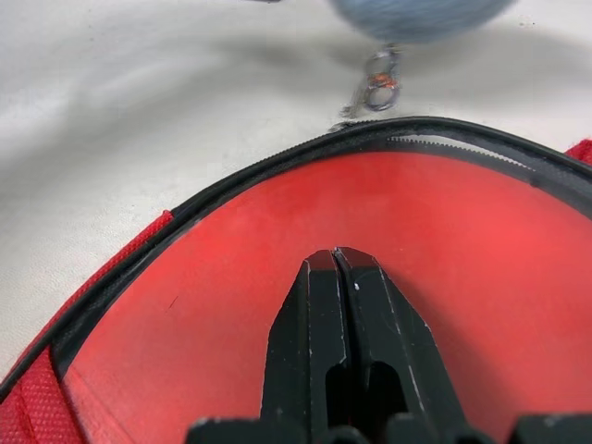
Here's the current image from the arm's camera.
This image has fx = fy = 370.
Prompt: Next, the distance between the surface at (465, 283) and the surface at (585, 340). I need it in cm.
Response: approx. 3.0 cm

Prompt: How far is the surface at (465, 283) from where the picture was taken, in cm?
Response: approx. 9.9 cm

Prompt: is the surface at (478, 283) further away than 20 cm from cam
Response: no

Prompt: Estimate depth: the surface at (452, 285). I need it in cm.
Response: approx. 9.9 cm

